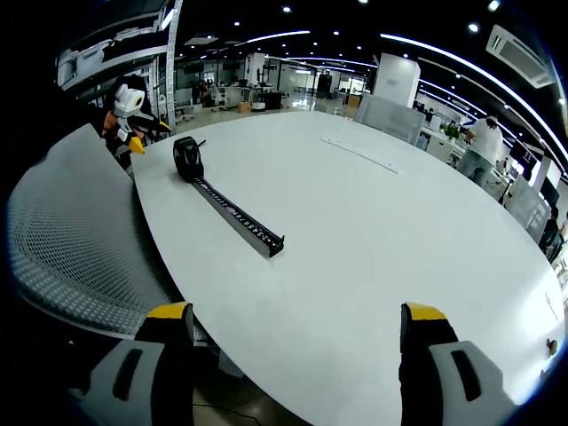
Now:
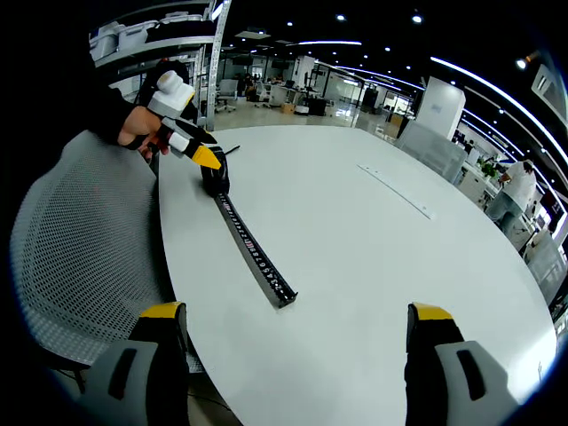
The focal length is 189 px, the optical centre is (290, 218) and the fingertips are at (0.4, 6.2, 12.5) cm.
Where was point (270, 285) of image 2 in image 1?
[257, 238]
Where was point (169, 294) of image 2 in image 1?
[166, 277]
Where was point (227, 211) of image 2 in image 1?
[206, 190]
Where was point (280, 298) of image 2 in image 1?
[269, 247]
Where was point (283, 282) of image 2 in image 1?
[269, 232]
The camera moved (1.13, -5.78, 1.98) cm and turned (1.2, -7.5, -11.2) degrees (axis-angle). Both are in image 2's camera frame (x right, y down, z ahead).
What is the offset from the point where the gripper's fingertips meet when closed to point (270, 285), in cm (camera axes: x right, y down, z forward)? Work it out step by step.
Same point in image 1: (257, 238)
Lens distortion: small
Corrected for the turn = (257, 238) rotated by (-1.2, 7.5, 11.2) degrees = (278, 237)
Parallax in y = 237 - 285 = -48 px
Pixels from centre = 237 - 218 = 19 px
Depth = (focal length * move down - pixels from centre * move ahead) / parallax = (189 * (-5.78) - 19 * 1.98) / (-48) = (-1092.42 - 37.62) / (-48) = -1130.04 / (-48) = 23.5 cm
Right of the camera: about -2.7 cm
Down from the camera: about 8.7 cm
From the fingertips = (right, down, depth) - fingertips = (-2.7, 8.7, 23.5) - (0.4, 6.2, 12.5) = (-3.1, 2.5, 11.0) cm
Would the fingertips close on that exact spot? no
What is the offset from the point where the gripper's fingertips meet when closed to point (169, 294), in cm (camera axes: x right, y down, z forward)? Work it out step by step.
Same point in image 1: (166, 277)
Lens distortion: too large to triangulate
Depth: about 21.3 cm
Right of the camera: about -17.2 cm
Down from the camera: about 10.7 cm
From the fingertips = (right, down, depth) - fingertips = (-17.2, 10.7, 21.3) - (0.4, 6.2, 12.5) = (-17.6, 4.5, 8.8) cm
Would the fingertips close on that exact spot? no
